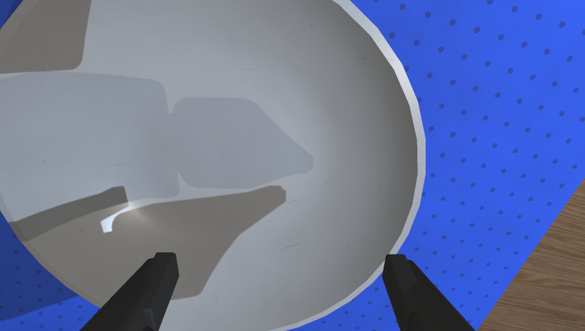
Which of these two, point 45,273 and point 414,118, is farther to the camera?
point 45,273

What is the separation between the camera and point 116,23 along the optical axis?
0.121 meters

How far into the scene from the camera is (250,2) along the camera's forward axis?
0.118 meters

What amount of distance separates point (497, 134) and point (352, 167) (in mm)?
72

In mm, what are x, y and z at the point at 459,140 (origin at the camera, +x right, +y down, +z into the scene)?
(79, -12, 163)

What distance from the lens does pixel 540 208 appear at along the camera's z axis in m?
0.180

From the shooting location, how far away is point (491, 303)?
20.9 centimetres

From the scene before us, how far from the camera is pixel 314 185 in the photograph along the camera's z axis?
16.6cm

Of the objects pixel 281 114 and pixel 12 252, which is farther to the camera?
pixel 12 252

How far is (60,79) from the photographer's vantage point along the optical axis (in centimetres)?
12.7

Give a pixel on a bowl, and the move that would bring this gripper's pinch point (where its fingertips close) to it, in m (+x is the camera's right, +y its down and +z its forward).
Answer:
(209, 152), offset (-0.035, -0.037, 0.053)

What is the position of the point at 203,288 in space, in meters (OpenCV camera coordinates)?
(-0.045, 0.062, 0.173)

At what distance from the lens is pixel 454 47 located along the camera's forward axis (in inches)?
5.70

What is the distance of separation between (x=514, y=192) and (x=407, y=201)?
7.9 cm

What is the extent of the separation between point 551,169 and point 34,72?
22.7 centimetres

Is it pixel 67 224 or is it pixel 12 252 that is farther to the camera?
pixel 12 252

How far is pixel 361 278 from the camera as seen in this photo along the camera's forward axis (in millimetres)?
153

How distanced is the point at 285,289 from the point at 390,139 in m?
0.091
